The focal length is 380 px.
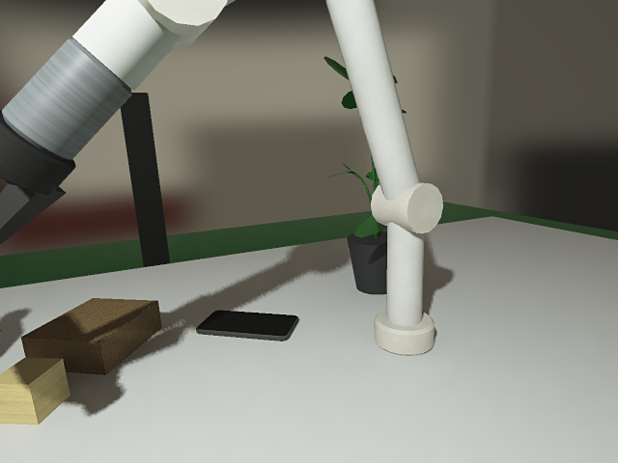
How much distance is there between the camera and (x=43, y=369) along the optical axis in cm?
40.4

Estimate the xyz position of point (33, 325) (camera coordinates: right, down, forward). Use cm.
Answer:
(-45.1, 15.4, 61.8)

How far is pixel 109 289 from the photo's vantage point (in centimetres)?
76.4

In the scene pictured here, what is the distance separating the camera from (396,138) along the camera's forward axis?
42.3 centimetres

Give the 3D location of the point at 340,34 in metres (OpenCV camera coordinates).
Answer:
(0.032, -0.204, 0.390)

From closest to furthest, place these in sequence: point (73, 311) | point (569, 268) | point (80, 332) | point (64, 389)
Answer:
point (64, 389)
point (80, 332)
point (73, 311)
point (569, 268)

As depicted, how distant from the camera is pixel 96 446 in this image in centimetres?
35.8

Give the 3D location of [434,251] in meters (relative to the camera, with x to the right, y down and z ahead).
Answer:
(0.309, 0.049, 0.934)

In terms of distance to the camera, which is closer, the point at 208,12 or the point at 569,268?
the point at 208,12

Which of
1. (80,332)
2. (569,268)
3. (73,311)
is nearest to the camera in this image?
(80,332)

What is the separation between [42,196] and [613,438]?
531mm

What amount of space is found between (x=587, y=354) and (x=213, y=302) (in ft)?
1.84

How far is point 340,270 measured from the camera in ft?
2.69

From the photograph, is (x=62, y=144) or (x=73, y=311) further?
(x=73, y=311)

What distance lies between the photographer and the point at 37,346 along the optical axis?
0.48 metres

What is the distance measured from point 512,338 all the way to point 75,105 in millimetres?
558

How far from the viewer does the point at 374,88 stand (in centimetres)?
40.1

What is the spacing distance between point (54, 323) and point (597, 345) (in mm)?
723

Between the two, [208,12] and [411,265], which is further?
[411,265]

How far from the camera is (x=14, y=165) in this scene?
23.7 centimetres

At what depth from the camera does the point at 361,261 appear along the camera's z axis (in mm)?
671

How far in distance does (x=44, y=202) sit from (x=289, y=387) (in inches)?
12.06

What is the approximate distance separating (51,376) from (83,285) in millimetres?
440
